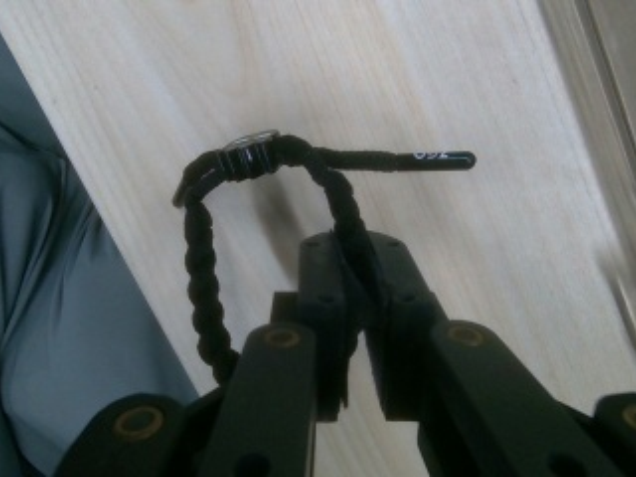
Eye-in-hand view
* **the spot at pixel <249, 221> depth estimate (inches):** 5.4
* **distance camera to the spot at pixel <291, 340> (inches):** 2.8
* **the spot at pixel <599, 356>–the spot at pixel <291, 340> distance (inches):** 4.5
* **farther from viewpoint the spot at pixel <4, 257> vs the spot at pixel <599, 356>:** spot at pixel <4, 257>
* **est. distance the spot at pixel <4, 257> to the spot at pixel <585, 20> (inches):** 9.5
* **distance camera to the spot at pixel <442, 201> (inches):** 5.1
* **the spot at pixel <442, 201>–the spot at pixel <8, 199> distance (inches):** 7.7
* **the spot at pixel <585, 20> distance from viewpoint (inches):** 4.6
